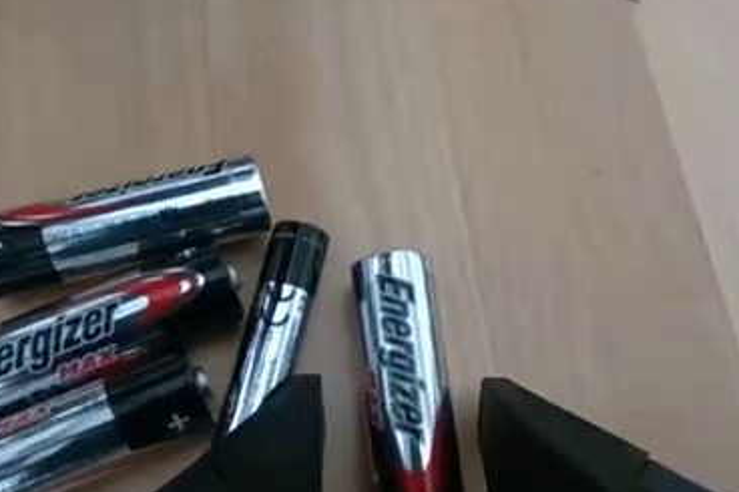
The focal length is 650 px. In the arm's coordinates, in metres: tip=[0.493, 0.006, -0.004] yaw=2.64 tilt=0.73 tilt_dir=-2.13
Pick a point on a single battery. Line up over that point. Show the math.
Single battery: pixel (404, 396)
Going straight down, the gripper lands at: (407, 399)
Error right in the picture ≈ -0.002 m
Error up in the picture ≈ -0.001 m
Picture right, in the arm's axes = (cos(yaw), sin(yaw)) = (cos(2.64), sin(2.64)) = (-0.877, 0.481)
Picture up, in the arm's axes = (-sin(yaw), cos(yaw)) = (-0.481, -0.877)
Move = error right × picture right + error up × picture up = -0.002 × (-0.877, 0.481) + (-0.001) × (-0.481, -0.877) = (0.002, 0.000) m
New position = tip + move = (0.493, 0.006) + (0.002, 0.000) = (0.495, 0.006) m
Length of the move = √(0.002² + 0.000²) = 0.002 m
Lined up to begin with (within 0.02 m)? 0.002 < 0.02, so yes
